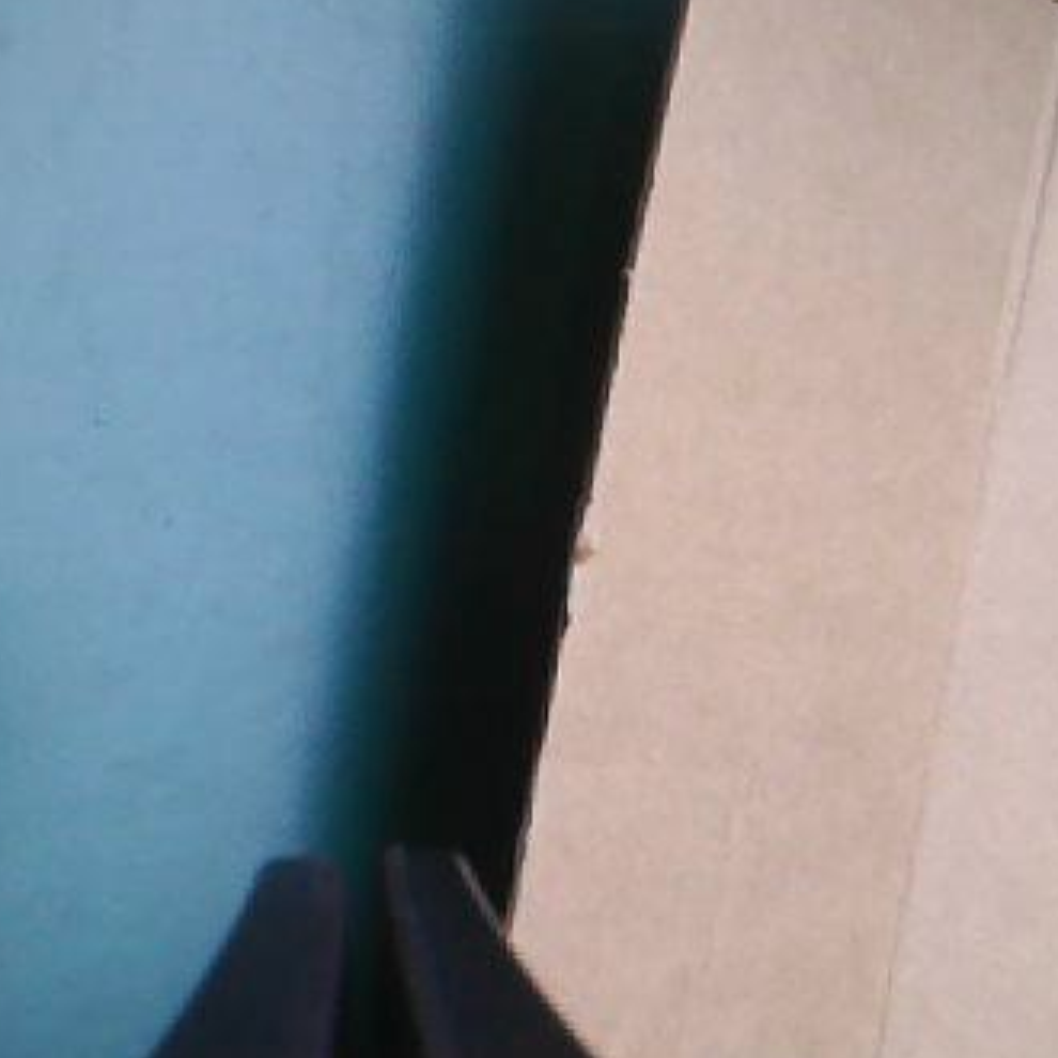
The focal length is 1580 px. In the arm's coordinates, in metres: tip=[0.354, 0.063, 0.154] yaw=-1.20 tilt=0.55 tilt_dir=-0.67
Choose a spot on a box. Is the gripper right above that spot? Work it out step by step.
Box: pixel (1001, 831)
Going straight down, the gripper lands at: (36, 763)
Error right in the image ≈ 0.169 m
Error up in the image ≈ -0.035 m
Image right, in the arm's axes = (cos(yaw), sin(yaw)) = (cos(-1.20), sin(-1.20)) = (0.362, -0.932)
Image up, in the arm's axes = (-sin(yaw), cos(yaw)) = (0.932, 0.362)
Move = error right × image right + error up × image up = 0.169 × (0.362, -0.932) + (-0.035) × (0.932, 0.362) = (0.029, -0.170) m
Target = tip + move = (0.354, 0.063) + (0.029, -0.170) = (0.383, -0.107) m
Distance to move = √(0.029² + (-0.170)²) = 0.172 m
Lined up (within 0.02 m)? 0.172 ≥ 0.02, so no
